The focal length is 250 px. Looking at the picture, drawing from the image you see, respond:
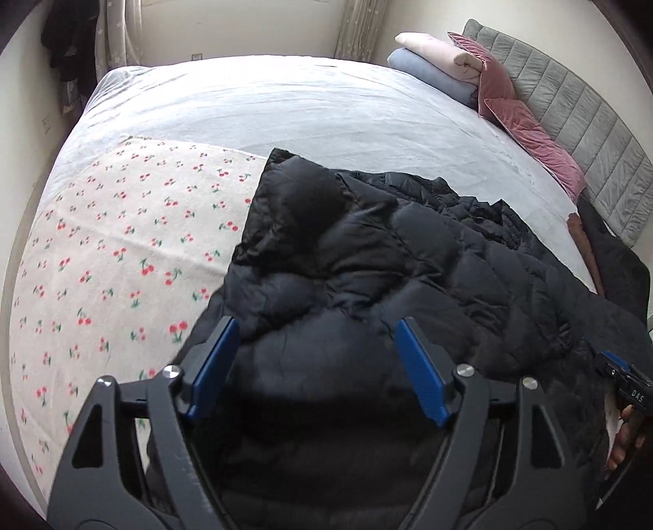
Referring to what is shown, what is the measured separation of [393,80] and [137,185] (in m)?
1.01

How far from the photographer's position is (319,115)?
0.42 metres

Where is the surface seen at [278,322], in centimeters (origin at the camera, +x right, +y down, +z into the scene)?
(-2.0, 3.7, 13.8)

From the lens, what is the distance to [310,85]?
1.778ft

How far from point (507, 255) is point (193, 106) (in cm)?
55.6

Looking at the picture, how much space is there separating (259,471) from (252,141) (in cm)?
36.6

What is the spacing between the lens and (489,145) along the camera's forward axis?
608mm

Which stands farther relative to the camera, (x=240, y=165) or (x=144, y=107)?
(x=144, y=107)

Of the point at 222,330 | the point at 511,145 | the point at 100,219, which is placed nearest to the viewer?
the point at 222,330

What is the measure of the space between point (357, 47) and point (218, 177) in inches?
85.31

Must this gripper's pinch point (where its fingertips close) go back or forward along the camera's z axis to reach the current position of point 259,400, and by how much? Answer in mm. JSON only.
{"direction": "back", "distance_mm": 28}

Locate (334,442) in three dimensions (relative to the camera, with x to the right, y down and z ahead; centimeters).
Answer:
(1.0, 9.3, 10.1)

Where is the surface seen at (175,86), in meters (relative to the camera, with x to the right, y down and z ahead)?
(-0.352, -0.432, 0.455)

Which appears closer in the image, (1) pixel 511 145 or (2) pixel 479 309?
(2) pixel 479 309

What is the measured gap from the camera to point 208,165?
0.908 ft

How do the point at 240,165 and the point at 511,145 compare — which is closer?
the point at 240,165

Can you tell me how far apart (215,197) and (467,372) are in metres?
0.26

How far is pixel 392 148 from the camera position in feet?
1.27

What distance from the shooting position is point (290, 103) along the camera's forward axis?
43.8cm

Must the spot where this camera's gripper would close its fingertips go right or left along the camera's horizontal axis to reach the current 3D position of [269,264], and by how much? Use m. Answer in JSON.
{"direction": "left", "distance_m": 0.029}

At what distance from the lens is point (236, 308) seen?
13.7 centimetres

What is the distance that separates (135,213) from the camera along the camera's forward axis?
0.21 meters

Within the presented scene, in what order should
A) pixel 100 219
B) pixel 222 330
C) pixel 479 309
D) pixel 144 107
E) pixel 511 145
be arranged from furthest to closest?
pixel 511 145, pixel 144 107, pixel 100 219, pixel 479 309, pixel 222 330

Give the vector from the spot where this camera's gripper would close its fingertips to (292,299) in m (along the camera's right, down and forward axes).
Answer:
(-0.013, -0.010, 0.019)

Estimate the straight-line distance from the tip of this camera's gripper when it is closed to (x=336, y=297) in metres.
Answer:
0.03

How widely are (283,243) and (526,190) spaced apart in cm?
67.3

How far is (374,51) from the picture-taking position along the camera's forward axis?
1.63 meters
